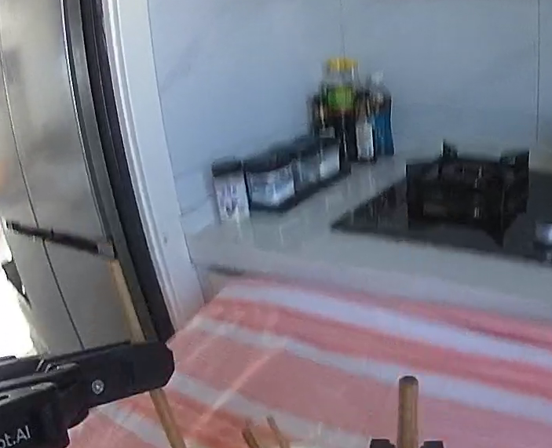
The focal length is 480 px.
Checking the spot at <224, 9> against the spot at <417, 141>, the one with less depth is the spot at <224, 9>.
The camera is separated from the spot at <316, 214> by 841 millimeters.
The segment joining the spot at <547, 238> and the spot at <183, 136> has a length of 606 millimeters.
